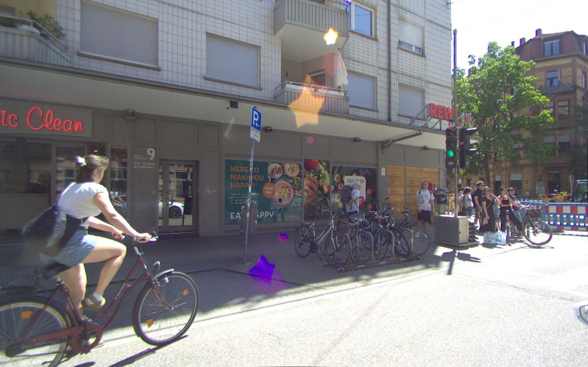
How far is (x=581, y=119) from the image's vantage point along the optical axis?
100ft

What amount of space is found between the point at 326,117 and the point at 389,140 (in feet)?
14.0

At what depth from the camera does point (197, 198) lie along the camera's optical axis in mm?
9447

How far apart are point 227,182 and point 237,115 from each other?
200 centimetres

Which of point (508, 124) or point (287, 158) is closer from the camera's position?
point (287, 158)

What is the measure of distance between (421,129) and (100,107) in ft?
33.3

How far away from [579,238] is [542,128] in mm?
30269

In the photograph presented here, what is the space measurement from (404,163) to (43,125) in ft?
41.2

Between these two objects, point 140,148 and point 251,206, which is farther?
point 140,148

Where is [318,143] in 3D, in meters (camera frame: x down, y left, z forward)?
(-1.50, -0.83, 11.14)

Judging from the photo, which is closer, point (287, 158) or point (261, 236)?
point (261, 236)

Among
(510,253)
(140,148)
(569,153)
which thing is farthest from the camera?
(569,153)

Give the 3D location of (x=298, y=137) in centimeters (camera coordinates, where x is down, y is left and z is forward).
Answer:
(-163, -8, 1066)

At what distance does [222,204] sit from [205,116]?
2.56m

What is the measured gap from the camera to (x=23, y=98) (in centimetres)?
692

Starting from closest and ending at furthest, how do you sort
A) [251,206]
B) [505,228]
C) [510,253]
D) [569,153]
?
[251,206] < [510,253] < [505,228] < [569,153]

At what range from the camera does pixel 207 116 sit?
29.0 ft

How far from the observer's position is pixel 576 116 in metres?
30.2

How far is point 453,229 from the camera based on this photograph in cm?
862

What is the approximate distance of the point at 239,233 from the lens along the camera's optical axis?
9480 millimetres

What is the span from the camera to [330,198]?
1130 cm

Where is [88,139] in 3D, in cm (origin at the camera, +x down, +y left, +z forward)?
(-112, 522, 757)

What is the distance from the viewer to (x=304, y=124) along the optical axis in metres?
10.0
